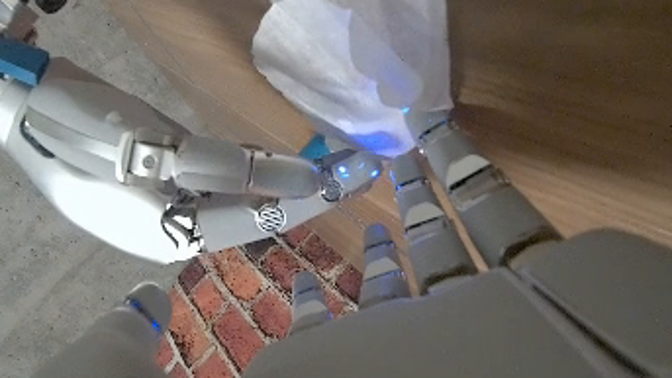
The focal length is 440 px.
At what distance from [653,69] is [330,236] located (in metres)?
0.605

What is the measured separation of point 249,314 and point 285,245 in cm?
13.6

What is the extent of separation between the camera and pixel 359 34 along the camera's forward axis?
0.135 metres

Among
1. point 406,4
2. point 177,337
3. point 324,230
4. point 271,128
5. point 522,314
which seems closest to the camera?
point 522,314

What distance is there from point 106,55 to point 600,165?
30.31 inches

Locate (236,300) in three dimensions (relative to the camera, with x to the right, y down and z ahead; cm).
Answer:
(-19.4, 19.7, 81.9)

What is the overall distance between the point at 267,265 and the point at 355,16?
73.8cm

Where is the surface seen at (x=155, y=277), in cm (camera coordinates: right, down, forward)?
(-40.8, 18.3, 94.4)

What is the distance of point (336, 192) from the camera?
0.710ft

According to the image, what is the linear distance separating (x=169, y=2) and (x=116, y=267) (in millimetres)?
673

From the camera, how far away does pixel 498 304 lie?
0.068 metres

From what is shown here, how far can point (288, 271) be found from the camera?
0.806 metres

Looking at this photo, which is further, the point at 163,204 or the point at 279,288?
the point at 279,288

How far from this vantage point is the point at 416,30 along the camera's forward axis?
13.2 cm

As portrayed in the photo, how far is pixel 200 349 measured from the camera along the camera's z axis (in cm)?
79.0

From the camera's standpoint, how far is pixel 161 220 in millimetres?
197

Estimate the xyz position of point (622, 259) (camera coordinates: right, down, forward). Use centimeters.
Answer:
(4.1, 0.9, 6.7)

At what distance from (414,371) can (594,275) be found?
29 mm

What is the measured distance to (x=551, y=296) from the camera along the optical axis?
0.219 ft

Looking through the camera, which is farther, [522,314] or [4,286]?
[4,286]

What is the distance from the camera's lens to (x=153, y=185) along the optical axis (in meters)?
0.192

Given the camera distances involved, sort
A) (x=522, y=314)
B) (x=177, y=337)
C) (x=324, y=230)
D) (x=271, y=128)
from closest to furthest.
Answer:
(x=522, y=314)
(x=271, y=128)
(x=324, y=230)
(x=177, y=337)

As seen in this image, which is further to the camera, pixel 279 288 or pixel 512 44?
pixel 279 288
